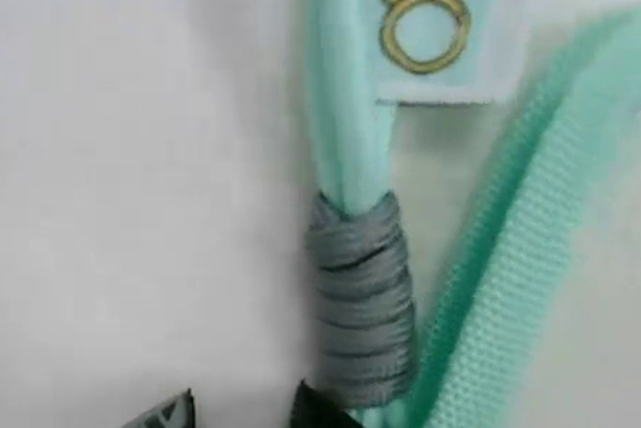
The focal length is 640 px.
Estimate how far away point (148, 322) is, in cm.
13.8
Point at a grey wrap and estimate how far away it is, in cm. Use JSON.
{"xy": [358, 297], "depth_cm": 12.7}
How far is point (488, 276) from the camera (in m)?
0.12
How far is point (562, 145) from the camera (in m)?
0.12
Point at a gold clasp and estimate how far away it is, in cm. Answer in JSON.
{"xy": [425, 20], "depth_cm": 11.5}
